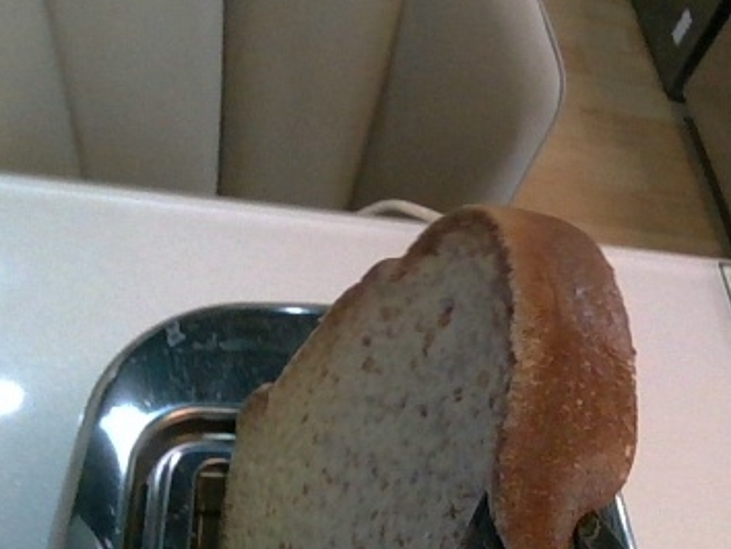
Locate the bread and estimate the distance from the camera (centimetres). Write "NOT_FOUND" for anything that's not in the picture. -> (x=385, y=498), 12.3 cm
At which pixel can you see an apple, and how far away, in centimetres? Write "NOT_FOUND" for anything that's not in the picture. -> NOT_FOUND
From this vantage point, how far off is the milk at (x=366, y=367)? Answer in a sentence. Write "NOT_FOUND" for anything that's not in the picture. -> NOT_FOUND
Say how much deeper pixel (x=195, y=238) sits than pixel (x=587, y=541). Answer in a sentence. -> Subtracting the depth of pixel (x=587, y=541) from that of pixel (x=195, y=238) gives 43.1 cm.
